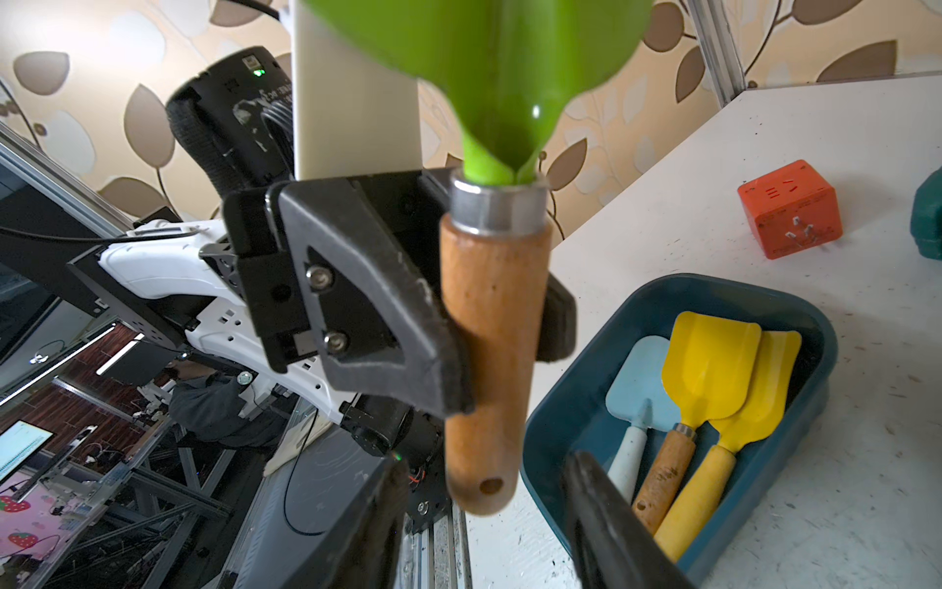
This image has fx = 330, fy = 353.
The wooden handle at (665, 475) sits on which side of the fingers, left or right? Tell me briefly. Confirmed: right.
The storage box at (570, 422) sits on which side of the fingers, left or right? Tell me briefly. Confirmed: right.
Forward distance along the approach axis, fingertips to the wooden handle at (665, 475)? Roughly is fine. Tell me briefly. 11 cm ahead.
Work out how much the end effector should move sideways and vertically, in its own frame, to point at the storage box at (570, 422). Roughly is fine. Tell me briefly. Move the gripper 9 cm right and 18 cm down.
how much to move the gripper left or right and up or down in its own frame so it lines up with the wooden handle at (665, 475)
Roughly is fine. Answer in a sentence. It's 14 cm right and 15 cm down in the gripper's frame.
